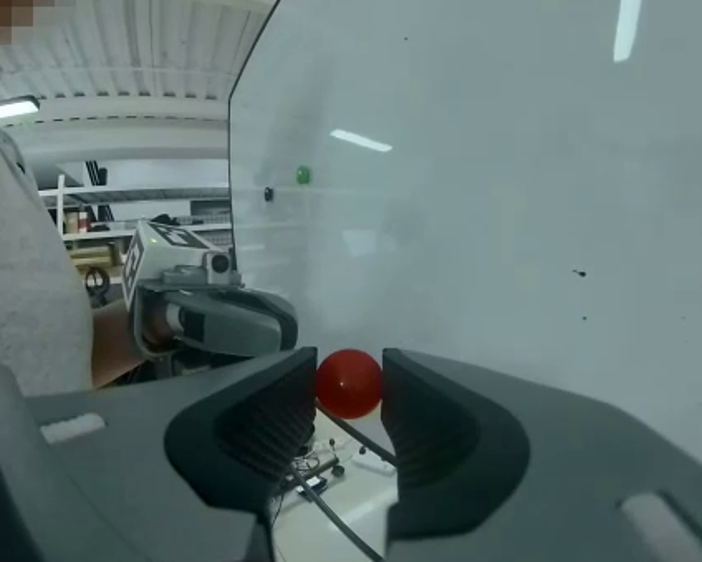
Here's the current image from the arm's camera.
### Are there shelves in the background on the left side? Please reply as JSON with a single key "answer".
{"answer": "yes"}

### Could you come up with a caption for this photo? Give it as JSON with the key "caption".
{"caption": "A gripper at work beside a large glossy white board in a workshop"}

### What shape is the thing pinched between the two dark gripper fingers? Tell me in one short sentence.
It looks round, like a small ball.

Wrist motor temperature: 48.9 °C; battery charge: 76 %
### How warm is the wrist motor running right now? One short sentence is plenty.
The wrist motor is at 48.9 °C.

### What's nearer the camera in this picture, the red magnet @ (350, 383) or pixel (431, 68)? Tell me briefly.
Looks like the red magnet @ (350, 383).

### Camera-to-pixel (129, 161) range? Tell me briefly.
Around 225.4 centimeters.

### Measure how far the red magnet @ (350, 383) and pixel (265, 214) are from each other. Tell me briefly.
Roughly 48.3 centimeters.

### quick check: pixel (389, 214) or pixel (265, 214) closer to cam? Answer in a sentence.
Pixel (389, 214) is closer to the camera.

